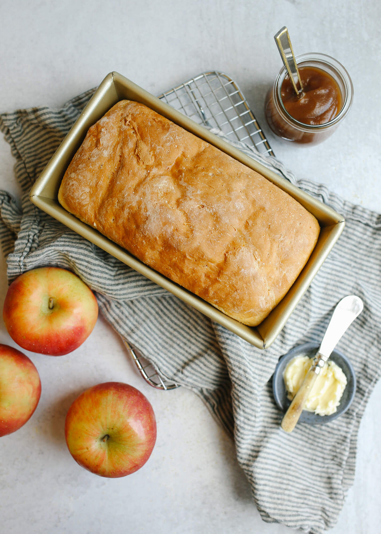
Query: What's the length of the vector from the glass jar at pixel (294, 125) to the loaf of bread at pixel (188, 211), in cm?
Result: ~13.0 cm.
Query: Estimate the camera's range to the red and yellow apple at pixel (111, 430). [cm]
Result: ~39.5 cm.
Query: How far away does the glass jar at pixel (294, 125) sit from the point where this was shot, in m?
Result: ~0.400 m.
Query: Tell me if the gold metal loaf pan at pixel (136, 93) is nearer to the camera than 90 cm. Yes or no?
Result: Yes.
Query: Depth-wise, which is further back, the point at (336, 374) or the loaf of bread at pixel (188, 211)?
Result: The point at (336, 374).
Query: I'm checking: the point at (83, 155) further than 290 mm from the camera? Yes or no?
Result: Yes.
